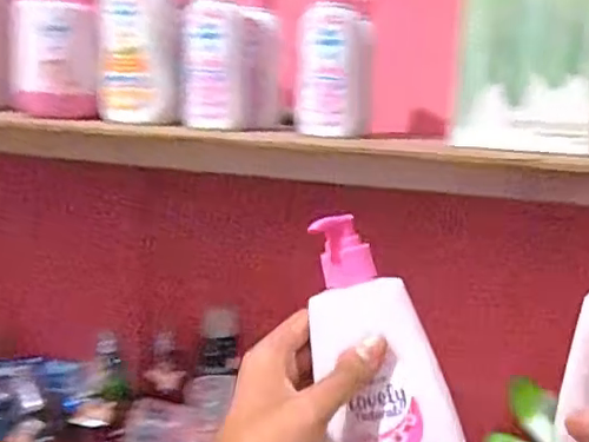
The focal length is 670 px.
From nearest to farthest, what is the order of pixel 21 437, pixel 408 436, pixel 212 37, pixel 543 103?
1. pixel 408 436
2. pixel 543 103
3. pixel 212 37
4. pixel 21 437

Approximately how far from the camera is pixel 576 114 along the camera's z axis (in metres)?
0.491

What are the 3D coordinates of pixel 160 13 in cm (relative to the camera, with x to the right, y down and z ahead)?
(-11.2, -17.5, 58.3)

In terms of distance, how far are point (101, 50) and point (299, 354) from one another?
0.332m

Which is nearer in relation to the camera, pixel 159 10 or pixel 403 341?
pixel 403 341

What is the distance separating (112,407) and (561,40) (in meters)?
0.588

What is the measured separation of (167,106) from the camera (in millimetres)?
588

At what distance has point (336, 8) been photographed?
54.0cm

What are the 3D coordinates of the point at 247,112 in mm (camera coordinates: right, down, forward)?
(-39, -93, 587)

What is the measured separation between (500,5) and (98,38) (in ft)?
1.092

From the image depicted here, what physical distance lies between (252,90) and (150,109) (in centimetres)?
8.7

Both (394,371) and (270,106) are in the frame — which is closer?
(394,371)

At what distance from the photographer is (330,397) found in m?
0.363

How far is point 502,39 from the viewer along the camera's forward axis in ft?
1.641

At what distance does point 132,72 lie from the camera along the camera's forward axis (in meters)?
0.594

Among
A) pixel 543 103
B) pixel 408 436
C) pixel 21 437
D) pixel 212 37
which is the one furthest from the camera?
pixel 21 437

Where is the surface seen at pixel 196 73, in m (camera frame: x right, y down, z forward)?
(-0.082, -0.125, 0.583)

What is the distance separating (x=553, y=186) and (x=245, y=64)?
1.048ft

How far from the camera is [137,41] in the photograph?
58.6 centimetres

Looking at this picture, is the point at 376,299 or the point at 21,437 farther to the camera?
the point at 21,437

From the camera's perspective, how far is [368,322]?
0.399m

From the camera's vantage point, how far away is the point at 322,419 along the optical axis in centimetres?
36.0

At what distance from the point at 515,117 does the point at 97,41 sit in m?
0.353
